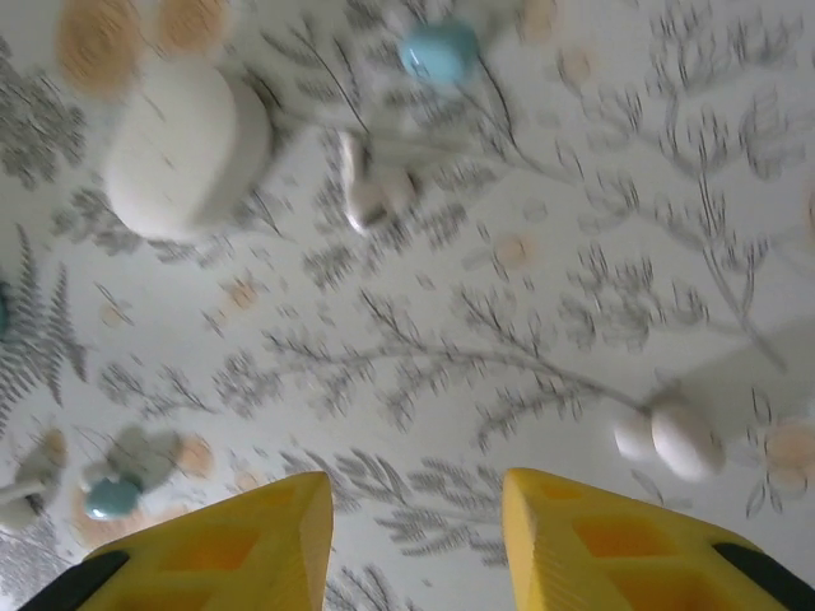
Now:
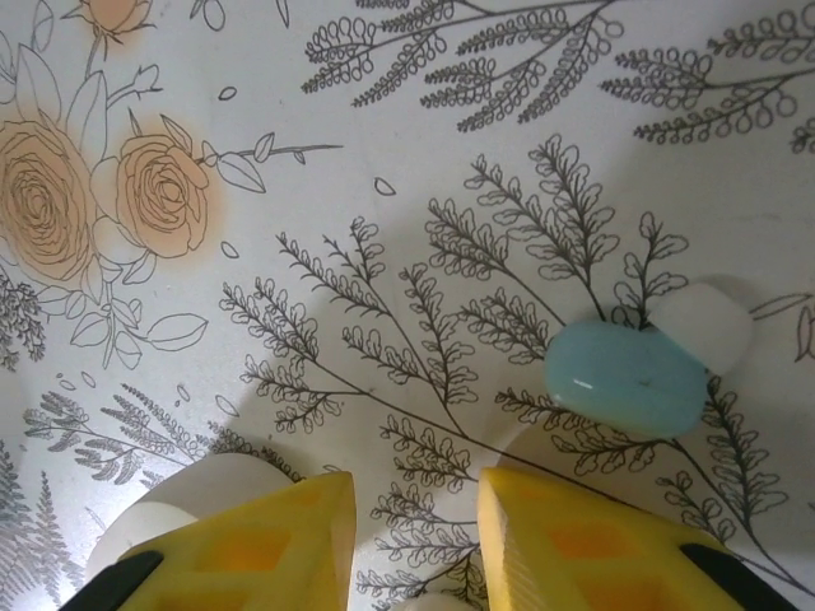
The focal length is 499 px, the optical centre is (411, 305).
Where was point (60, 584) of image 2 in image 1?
[61, 373]
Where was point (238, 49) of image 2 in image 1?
out of view
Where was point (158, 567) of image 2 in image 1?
on the gripper
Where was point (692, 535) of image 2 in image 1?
on the gripper
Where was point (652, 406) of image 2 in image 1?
[447, 45]
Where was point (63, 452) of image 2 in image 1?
[84, 240]
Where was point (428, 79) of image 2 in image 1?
out of view
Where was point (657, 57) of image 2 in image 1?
out of view
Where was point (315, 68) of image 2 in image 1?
out of view
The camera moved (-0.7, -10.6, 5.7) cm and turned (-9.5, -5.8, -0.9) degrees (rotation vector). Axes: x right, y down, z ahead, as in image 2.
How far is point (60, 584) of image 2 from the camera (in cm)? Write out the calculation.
Same point in image 1: (61, 373)
Lens distortion: small
With the camera's turn undone = (61, 373) rotated by (9.5, 5.8, 0.9) degrees = (134, 283)
Disparity in y = 283 - 584 = -301 px
Pixels from centre = 283 - 305 = -22 px
Depth = (focal length * move down - pixels from centre * move ahead) / disparity = (499 * (-10.6) - (-22) * 5.7) / (-301) = (-5289.4 - (-125.4)) / (-301) = -5164 / (-301) = 17.2 cm
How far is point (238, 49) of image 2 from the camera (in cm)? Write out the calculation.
Same point in image 1: out of view, so can't triangulate
Depth ≈ 8.9 cm
